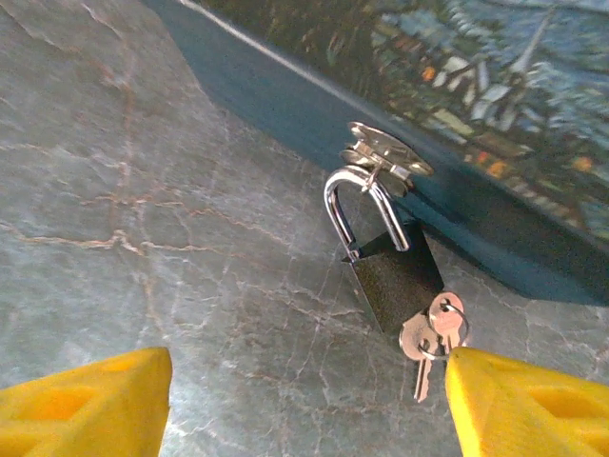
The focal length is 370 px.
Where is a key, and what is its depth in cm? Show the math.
Position in the image: (444, 319)
Opposite edges: (445, 292), (447, 353)
Span in pixels = √((447 - 445)² + (353 - 292)²) = 61 px
Physical span ≈ 2.2 cm
Depth = focal length · physical span / span in pixels = 370 · 2.2 / 61 = 13.3 cm
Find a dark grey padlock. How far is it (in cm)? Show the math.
Position in the image: (401, 281)
Opposite edges: (348, 261), (420, 224)
Span in pixels = √((420 - 348)² + (261 - 224)²) = 81 px
Physical span ≈ 3.0 cm
Depth = focal length · physical span / span in pixels = 370 · 3.0 / 81 = 13.7 cm
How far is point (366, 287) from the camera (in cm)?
12.9
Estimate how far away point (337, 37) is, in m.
0.077
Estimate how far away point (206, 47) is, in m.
0.098
